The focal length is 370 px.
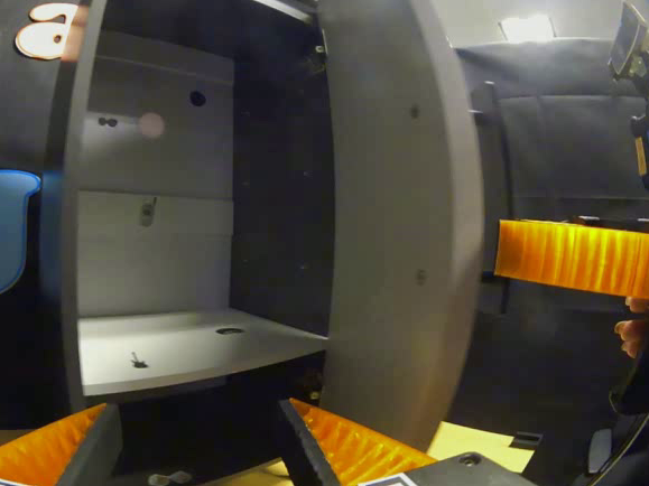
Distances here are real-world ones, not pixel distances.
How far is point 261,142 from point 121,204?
29.4cm

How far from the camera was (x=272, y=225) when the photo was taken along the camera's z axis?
62.9 centimetres

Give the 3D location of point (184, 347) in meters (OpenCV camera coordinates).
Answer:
(-0.175, 0.159, 0.426)

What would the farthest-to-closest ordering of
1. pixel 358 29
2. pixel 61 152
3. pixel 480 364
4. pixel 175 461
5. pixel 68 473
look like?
1. pixel 480 364
2. pixel 358 29
3. pixel 175 461
4. pixel 61 152
5. pixel 68 473

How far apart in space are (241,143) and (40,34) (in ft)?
2.00

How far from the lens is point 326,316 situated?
0.54 metres

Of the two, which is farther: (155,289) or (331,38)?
(155,289)

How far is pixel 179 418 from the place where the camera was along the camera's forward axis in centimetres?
52.4

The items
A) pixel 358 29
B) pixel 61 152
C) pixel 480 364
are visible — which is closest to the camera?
pixel 61 152

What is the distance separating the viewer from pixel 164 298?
1.980 ft

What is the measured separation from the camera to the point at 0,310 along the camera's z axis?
0.46m

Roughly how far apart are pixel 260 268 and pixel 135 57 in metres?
0.53

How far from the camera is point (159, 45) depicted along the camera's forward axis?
56.9 centimetres

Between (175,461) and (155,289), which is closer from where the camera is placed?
(175,461)

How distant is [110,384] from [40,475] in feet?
0.81

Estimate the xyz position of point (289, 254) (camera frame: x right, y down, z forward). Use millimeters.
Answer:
(-58, 22, 600)

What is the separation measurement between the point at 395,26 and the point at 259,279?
537mm

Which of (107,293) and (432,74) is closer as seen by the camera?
(432,74)

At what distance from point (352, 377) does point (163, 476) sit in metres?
0.30

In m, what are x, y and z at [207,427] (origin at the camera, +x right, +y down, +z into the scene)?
(-0.169, 0.360, 0.515)

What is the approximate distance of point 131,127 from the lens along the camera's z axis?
543mm

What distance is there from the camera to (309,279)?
0.56 meters

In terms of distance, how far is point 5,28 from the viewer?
1.410ft
